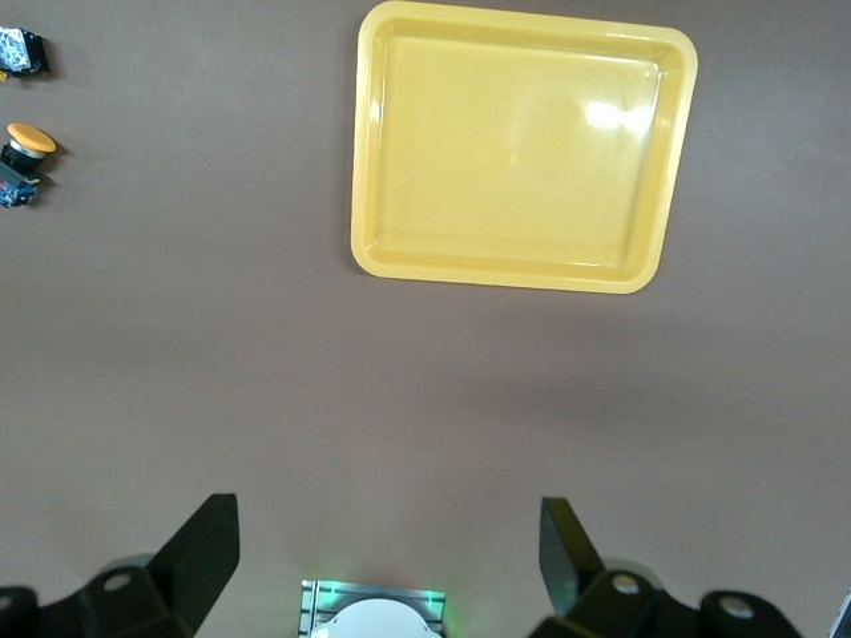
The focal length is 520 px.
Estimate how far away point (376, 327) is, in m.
0.594
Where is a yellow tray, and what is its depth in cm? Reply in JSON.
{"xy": [517, 20], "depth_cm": 48.6}
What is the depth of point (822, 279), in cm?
59.4
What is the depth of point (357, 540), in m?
0.674
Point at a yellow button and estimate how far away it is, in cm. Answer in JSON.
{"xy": [20, 161], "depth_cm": 50.8}
